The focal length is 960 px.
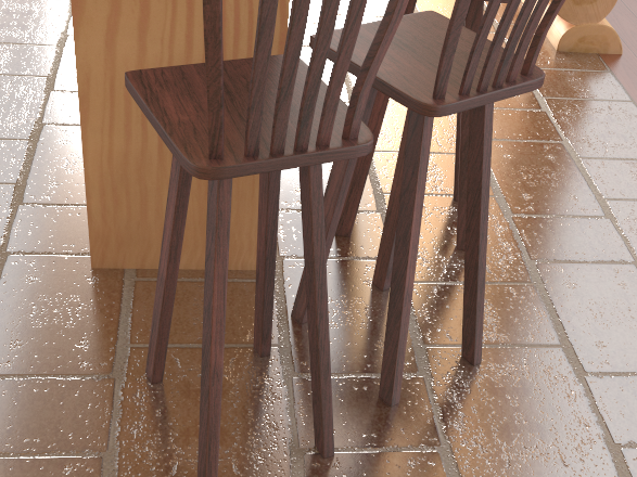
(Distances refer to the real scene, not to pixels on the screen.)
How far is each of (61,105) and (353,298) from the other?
1.53m

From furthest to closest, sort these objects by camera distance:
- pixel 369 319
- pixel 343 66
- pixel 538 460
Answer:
pixel 369 319 → pixel 538 460 → pixel 343 66

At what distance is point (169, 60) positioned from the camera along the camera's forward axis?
2536mm

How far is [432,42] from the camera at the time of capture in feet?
7.54

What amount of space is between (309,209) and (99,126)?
0.88 meters

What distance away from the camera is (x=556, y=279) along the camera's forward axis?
3032 millimetres

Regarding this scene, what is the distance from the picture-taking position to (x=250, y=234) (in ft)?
9.40

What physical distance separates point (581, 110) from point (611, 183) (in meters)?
0.61

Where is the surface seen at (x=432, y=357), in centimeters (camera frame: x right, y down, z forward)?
(32, 33, 267)

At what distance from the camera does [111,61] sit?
8.28 ft

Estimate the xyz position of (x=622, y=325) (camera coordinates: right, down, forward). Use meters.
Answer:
(0.91, 0.26, 2.86)

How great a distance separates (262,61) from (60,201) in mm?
1708

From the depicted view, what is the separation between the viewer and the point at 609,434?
2464mm

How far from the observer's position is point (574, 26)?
14.9ft

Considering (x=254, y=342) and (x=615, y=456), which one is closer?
(x=615, y=456)

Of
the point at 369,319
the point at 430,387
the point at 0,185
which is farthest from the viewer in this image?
the point at 0,185

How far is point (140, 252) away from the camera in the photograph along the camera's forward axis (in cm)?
286

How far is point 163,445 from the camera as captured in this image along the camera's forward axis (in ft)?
7.58

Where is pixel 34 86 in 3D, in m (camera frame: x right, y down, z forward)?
(-1.10, -0.59, 3.82)

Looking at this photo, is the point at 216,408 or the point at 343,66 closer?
the point at 343,66

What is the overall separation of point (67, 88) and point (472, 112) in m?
2.06

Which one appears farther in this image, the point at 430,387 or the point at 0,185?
the point at 0,185

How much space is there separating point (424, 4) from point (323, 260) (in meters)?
3.18
